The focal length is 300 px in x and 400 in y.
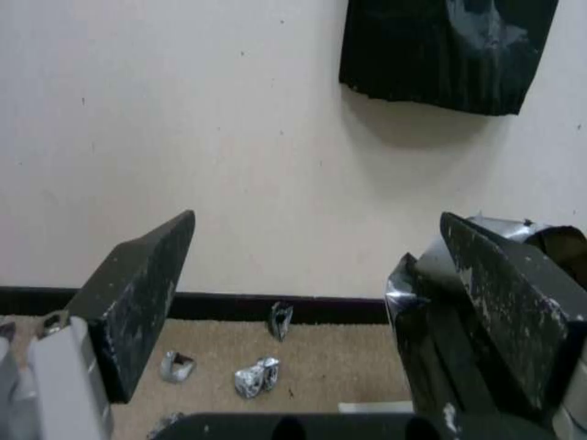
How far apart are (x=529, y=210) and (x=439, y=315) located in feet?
1.535

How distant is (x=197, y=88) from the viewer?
1.639 ft

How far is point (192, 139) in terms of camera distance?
0.531 m

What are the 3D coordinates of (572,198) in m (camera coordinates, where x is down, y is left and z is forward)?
(-0.036, -0.573, 0.600)

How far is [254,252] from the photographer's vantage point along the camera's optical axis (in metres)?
0.624

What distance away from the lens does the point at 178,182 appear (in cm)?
55.9

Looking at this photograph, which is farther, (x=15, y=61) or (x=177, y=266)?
(x=15, y=61)

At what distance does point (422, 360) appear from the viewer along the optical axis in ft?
0.978

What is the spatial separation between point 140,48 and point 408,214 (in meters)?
0.534

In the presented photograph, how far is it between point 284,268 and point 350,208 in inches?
6.70

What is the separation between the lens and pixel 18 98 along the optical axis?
1.615 feet

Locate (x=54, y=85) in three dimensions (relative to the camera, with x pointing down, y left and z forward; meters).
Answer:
(-0.170, 0.390, 0.487)

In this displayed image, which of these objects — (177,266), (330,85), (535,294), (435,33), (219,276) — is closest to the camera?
(535,294)

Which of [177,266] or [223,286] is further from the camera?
[223,286]

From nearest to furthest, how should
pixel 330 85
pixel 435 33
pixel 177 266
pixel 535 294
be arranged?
pixel 535 294
pixel 177 266
pixel 435 33
pixel 330 85

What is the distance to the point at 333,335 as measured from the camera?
671 millimetres

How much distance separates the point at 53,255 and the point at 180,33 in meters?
0.435

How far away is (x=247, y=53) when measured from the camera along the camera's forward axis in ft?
1.584

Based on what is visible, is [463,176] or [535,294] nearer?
[535,294]

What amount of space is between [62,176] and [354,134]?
0.540 metres

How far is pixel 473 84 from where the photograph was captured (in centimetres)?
44.9

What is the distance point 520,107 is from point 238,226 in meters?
0.514

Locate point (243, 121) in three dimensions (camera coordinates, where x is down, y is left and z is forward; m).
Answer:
(-0.133, 0.084, 0.523)
